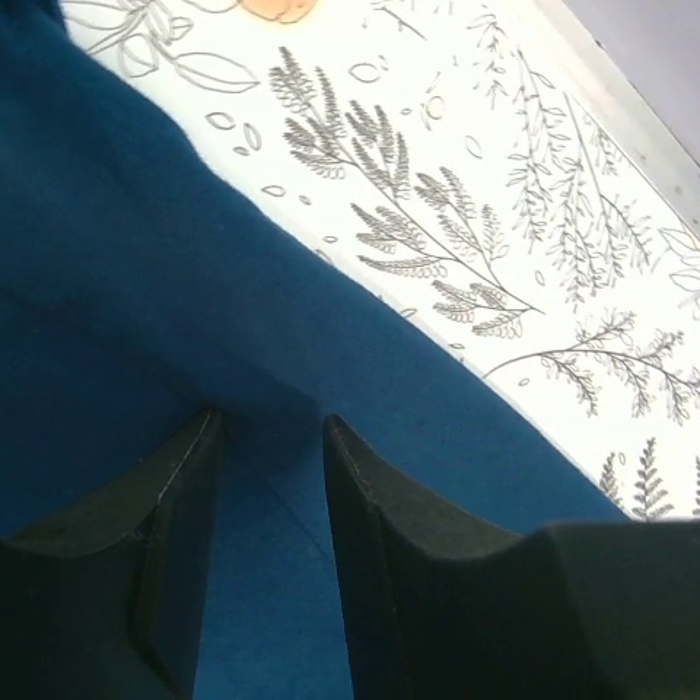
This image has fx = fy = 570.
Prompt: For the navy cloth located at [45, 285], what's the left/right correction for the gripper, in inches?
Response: About 1.9 inches to the left, I think.

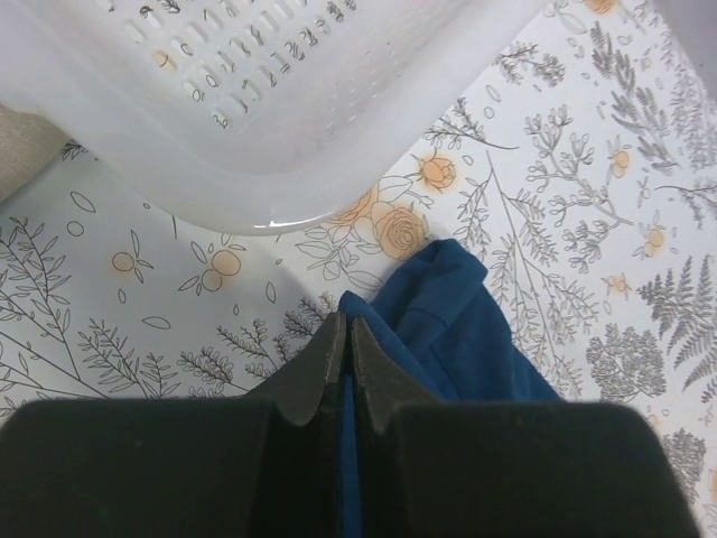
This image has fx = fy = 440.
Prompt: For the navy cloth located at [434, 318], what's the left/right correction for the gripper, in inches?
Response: About 1.6 inches to the right, I think.

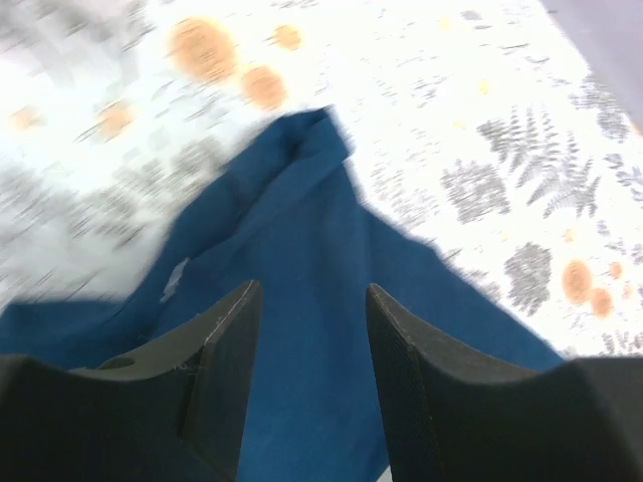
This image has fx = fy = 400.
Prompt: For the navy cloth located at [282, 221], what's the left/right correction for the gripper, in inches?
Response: About 0.7 inches to the left, I think.

